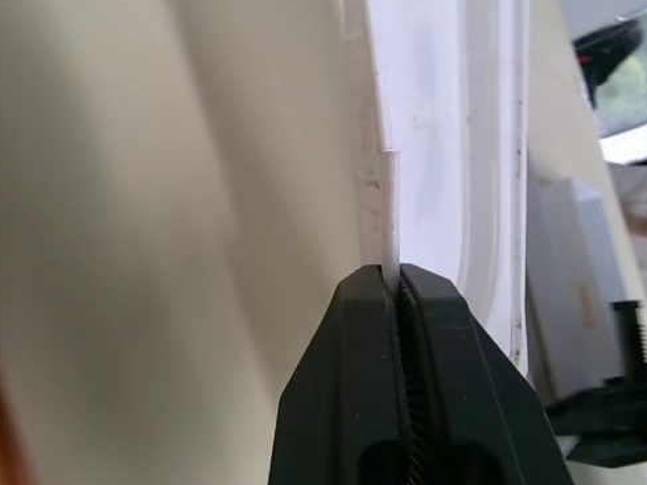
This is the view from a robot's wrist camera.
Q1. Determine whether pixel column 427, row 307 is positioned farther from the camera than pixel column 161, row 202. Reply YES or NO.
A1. NO

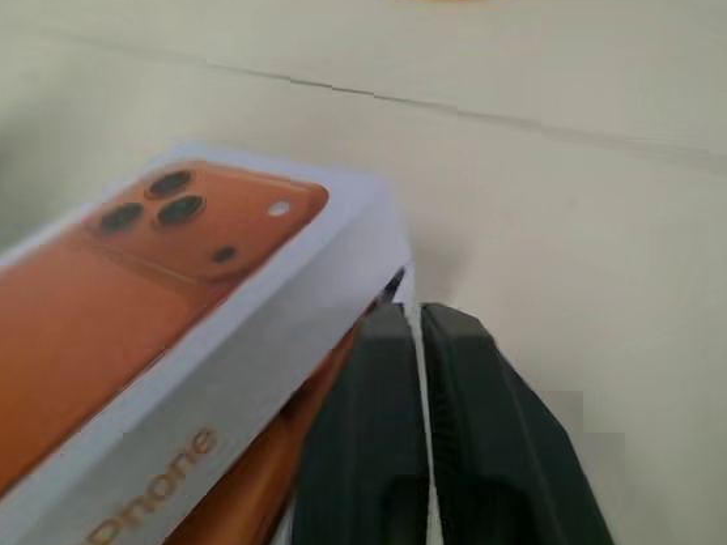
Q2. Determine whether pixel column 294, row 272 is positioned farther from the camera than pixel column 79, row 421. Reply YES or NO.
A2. YES

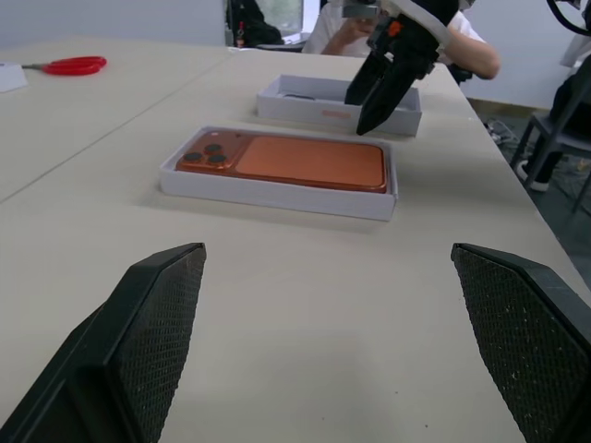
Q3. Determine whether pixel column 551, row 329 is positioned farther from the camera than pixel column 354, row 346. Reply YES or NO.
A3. NO

